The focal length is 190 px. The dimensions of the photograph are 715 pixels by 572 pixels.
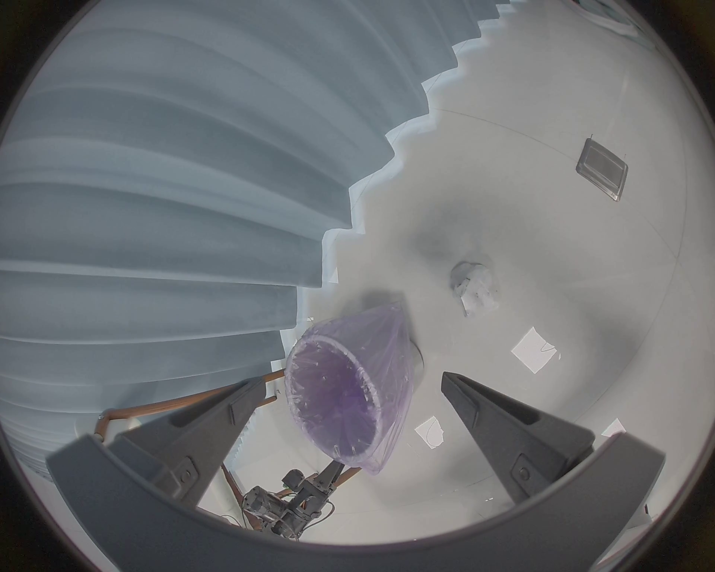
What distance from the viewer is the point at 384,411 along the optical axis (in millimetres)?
234

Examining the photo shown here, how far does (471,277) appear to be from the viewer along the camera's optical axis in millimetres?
322

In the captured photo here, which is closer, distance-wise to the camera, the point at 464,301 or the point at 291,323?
the point at 464,301

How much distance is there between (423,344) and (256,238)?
0.482 metres

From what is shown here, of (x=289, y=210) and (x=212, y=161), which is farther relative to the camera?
(x=289, y=210)

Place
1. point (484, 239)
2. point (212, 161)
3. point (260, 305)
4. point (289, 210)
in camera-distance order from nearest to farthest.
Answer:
point (212, 161) < point (484, 239) < point (289, 210) < point (260, 305)

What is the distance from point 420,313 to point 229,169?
0.489m

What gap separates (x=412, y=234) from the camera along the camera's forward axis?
45.9cm

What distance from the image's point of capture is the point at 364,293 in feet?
1.799

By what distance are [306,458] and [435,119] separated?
1.374m

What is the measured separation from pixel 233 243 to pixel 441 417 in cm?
64.5

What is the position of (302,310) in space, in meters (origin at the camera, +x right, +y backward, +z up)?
(-0.210, -0.727, -0.092)

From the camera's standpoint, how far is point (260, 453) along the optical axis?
3.294 ft

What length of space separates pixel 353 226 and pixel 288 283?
0.851 ft

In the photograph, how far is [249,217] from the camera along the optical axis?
1.358ft

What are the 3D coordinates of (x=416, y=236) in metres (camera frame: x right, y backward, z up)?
(0.147, -0.453, 0.122)

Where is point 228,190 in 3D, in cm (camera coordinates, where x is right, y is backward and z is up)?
(-26.3, -32.5, 19.6)

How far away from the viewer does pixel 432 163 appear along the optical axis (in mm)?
419

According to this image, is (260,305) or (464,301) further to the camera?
(260,305)

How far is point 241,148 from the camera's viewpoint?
264mm

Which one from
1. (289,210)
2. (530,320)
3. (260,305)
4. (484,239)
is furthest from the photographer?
(260,305)

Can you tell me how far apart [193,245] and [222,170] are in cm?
16.8

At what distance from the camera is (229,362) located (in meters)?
0.565
